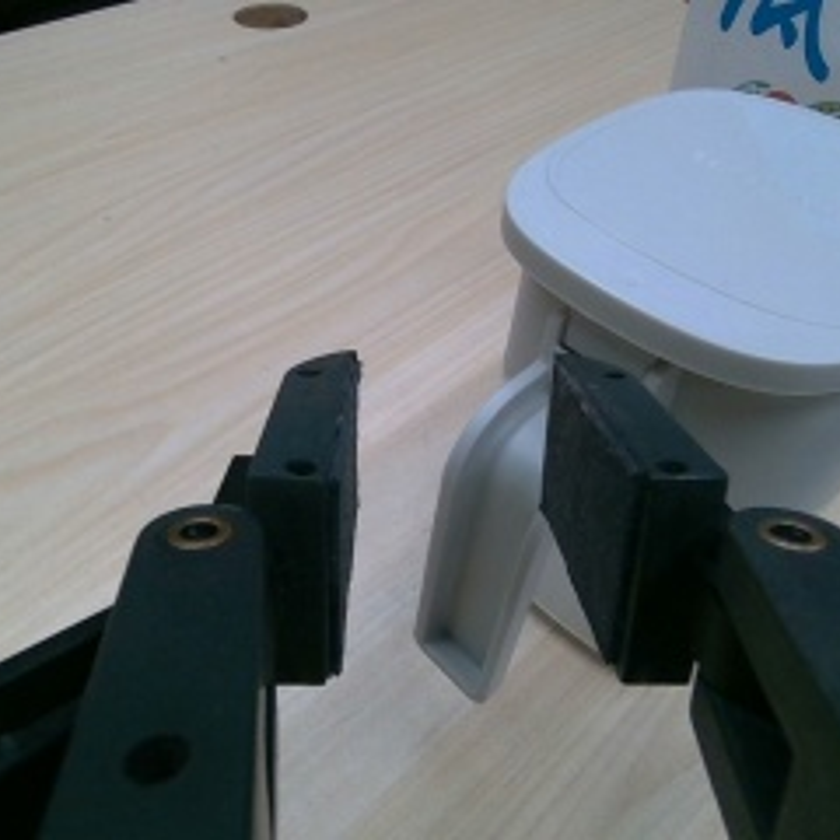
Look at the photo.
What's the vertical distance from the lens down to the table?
Roughly 185 mm.

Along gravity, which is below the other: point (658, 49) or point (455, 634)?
Point (658, 49).

